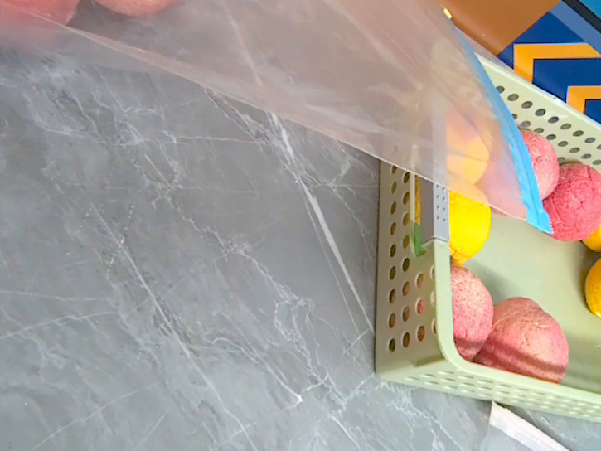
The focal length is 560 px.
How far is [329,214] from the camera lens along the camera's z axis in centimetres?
37.4

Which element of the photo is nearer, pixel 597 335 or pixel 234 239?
pixel 234 239

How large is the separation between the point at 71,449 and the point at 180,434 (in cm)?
4.8

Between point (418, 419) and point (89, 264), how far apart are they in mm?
213

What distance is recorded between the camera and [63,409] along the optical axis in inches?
10.66

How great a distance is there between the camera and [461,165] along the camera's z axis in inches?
12.85

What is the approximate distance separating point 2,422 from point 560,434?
1.186 ft

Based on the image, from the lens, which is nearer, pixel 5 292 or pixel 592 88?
pixel 5 292

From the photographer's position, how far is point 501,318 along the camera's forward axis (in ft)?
1.169

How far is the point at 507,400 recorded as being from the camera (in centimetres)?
37.0

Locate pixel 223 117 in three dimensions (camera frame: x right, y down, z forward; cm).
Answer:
(-4.6, -6.5, 36.2)

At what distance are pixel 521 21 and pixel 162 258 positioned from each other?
0.423 m

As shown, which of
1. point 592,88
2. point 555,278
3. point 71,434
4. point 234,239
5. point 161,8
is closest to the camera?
point 71,434

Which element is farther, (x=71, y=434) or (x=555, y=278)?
(x=555, y=278)

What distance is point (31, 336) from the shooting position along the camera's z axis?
275 millimetres

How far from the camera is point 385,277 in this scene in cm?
35.8

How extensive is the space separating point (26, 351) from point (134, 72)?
0.158 m

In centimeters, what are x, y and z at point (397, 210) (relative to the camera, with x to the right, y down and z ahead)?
(6.6, -1.0, 36.5)

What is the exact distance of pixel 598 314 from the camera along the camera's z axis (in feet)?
1.486

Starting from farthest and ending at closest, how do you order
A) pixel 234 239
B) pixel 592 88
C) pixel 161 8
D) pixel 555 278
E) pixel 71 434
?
pixel 592 88 → pixel 555 278 → pixel 234 239 → pixel 161 8 → pixel 71 434

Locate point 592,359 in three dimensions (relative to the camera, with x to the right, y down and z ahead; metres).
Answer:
(0.248, 0.106, 0.445)

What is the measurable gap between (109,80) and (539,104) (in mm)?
299

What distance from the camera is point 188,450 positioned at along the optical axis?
288 millimetres
